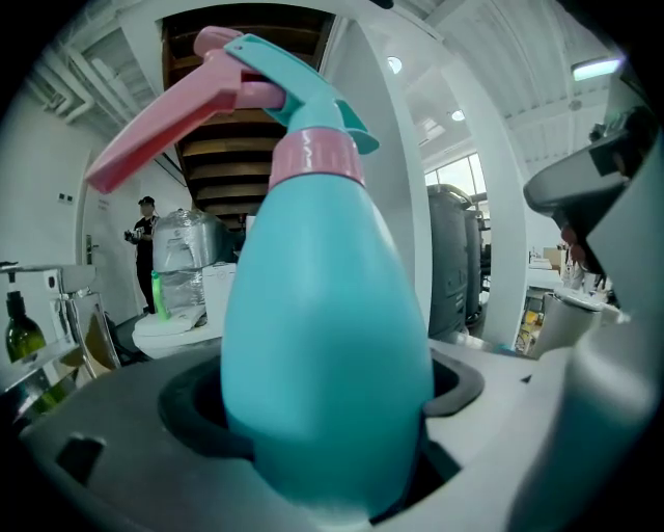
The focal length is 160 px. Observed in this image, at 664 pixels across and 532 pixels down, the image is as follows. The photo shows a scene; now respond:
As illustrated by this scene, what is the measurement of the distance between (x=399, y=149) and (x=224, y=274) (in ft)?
2.83

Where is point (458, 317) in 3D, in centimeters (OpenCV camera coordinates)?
(75.2, 31.4, 77.7)

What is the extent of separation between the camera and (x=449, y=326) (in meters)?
0.73

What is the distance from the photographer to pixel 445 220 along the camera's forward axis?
69.3cm

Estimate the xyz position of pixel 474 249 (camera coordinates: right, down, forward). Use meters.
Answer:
(1.168, -0.129, 1.039)

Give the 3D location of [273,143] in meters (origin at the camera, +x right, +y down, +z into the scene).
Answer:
(-0.584, -1.184, 1.247)

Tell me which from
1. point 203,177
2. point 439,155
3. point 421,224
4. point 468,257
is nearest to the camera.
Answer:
point 421,224

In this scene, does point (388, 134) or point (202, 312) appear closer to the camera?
point (388, 134)

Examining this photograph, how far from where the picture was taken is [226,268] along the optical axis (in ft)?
2.06

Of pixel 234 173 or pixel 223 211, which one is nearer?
pixel 234 173

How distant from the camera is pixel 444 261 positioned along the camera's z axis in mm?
691

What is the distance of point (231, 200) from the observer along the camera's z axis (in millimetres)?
1695

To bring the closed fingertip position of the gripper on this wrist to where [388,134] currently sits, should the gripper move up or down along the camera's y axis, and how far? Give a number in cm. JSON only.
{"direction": "up", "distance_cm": 55.3}

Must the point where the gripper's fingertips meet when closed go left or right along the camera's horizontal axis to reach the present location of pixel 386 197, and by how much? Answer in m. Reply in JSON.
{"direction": "right", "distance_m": 0.195}

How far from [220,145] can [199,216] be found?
0.83m

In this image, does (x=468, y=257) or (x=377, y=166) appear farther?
(x=468, y=257)

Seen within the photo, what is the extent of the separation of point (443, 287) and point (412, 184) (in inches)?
20.81

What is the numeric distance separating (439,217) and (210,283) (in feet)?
3.67

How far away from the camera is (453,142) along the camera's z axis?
4004mm

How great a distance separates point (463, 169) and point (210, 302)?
806.0cm

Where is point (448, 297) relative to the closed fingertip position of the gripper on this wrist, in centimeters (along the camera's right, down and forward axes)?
(58.8, 11.3, 58.8)

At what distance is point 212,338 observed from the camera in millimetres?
572

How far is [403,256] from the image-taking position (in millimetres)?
511

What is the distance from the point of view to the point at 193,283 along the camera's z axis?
0.86 metres

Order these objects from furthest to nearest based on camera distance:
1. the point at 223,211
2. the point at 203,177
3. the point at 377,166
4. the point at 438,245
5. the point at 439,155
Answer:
1. the point at 439,155
2. the point at 223,211
3. the point at 203,177
4. the point at 438,245
5. the point at 377,166

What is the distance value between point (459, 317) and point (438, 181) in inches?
290.18

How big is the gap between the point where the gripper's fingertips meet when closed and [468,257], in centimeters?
142.2
